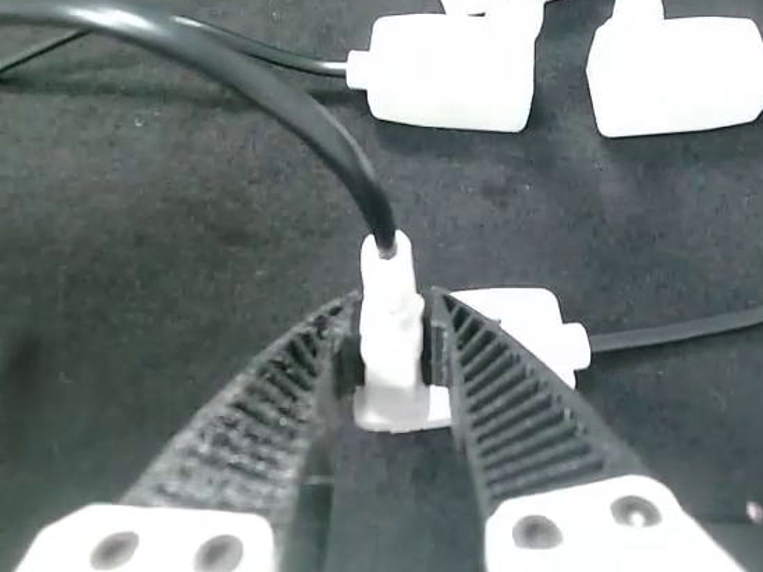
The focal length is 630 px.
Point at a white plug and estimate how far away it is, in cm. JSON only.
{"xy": [688, 74], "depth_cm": 17.6}
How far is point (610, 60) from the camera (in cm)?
17.6
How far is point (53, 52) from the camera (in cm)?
21.3
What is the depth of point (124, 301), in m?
0.17
